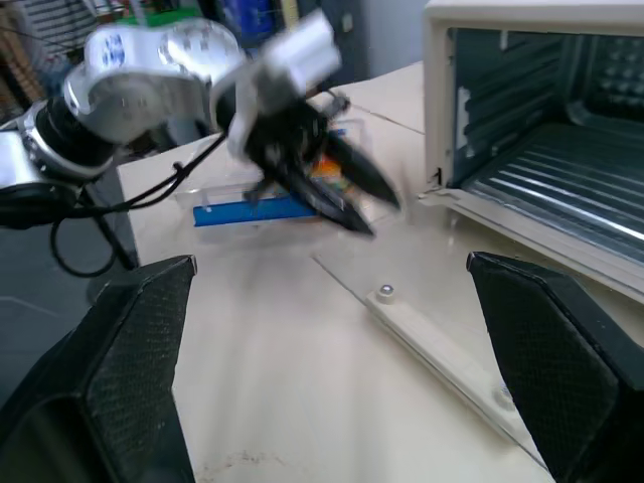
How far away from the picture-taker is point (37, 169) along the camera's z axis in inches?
12.44

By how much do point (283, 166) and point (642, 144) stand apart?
338 mm

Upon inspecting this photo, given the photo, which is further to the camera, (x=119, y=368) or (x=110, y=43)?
(x=110, y=43)

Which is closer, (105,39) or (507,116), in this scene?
(105,39)

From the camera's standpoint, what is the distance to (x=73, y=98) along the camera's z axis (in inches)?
11.34

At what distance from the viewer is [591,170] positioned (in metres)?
0.348

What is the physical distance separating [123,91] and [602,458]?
0.323m

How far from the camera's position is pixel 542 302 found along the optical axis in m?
0.072

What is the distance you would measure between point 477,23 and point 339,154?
0.129m

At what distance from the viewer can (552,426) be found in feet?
0.225

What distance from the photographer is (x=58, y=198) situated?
1.069 feet

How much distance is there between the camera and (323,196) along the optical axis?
11.10 inches

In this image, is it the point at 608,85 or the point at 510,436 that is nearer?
the point at 510,436

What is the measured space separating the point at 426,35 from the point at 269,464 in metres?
0.316

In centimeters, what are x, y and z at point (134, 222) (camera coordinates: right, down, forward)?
(-22.0, -2.0, 48.1)

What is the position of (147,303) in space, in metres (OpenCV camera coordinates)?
(-0.032, 0.012, 0.074)

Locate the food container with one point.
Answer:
(267,206)

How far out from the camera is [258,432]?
0.808ft
